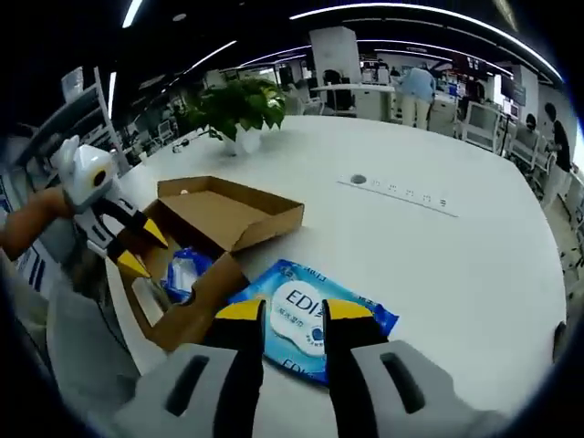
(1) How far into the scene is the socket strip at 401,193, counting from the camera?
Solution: roughly 37.3 centimetres
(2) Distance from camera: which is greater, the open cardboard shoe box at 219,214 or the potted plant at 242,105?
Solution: the potted plant
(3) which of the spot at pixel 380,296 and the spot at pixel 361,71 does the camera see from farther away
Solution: the spot at pixel 361,71
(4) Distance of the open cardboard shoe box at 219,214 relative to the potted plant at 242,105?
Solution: roughly 40.8 centimetres
